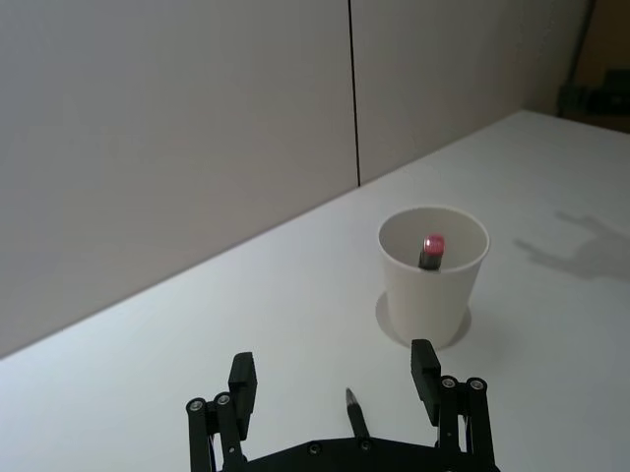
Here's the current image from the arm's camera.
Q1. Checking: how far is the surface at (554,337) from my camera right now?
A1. 0.373 meters

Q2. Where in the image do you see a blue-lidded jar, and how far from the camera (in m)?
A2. This image doesn't seem to have a blue-lidded jar in it.

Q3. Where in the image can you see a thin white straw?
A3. There isn't a thin white straw in this view.

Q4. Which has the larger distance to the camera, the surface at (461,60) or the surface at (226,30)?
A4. the surface at (461,60)

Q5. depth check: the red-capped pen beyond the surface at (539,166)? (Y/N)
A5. N

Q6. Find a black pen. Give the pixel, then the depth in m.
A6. (354,424), 0.317 meters

